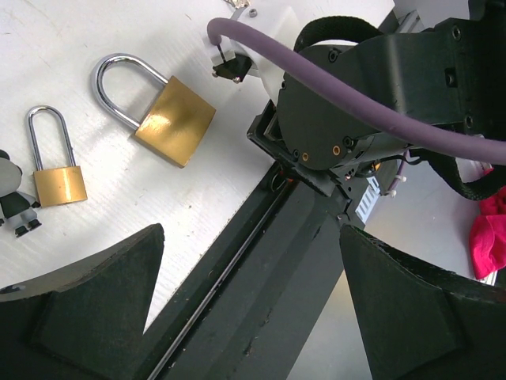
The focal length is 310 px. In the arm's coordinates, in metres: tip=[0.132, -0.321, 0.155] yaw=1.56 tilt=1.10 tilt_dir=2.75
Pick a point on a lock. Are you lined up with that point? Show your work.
Lock: at (172, 128)
Spot straight below the gripper: (154, 227)
Error right in the image ≈ 0.008 m
Error up in the image ≈ 0.084 m
Image right, in the arm's axes = (cos(yaw), sin(yaw)) = (cos(1.56), sin(1.56)) = (0.011, 1.000)
Image up, in the arm's axes = (-sin(yaw), cos(yaw)) = (-1.000, 0.011)
Move = error right × image right + error up × image up = 0.008 × (0.011, 1.000) + 0.084 × (-1.000, 0.011) = (-0.084, 0.009) m
New position = tip + move = (0.132, -0.321) + (-0.084, 0.009) = (0.048, -0.312) m
Length of the move = √((-0.084)² + 0.009²) = 0.084 m
Lined up (within 0.02 m)? 0.084 ≥ 0.02, so no
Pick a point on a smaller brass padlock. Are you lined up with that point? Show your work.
Smaller brass padlock: at (60, 186)
Spot straight below the gripper: (154, 227)
Error right in the image ≈ -0.071 m
Error up in the image ≈ 0.029 m
Image right, in the arm's axes = (cos(yaw), sin(yaw)) = (cos(1.56), sin(1.56)) = (0.011, 1.000)
Image up, in the arm's axes = (-sin(yaw), cos(yaw)) = (-1.000, 0.011)
Move = error right × image right + error up × image up = -0.071 × (0.011, 1.000) + 0.029 × (-1.000, 0.011) = (-0.030, -0.071) m
New position = tip + move = (0.132, -0.321) + (-0.030, -0.071) = (0.102, -0.392) m
Length of the move = √((-0.030)² + (-0.071)²) = 0.077 m
Lined up (within 0.02 m)? 0.077 ≥ 0.02, so no
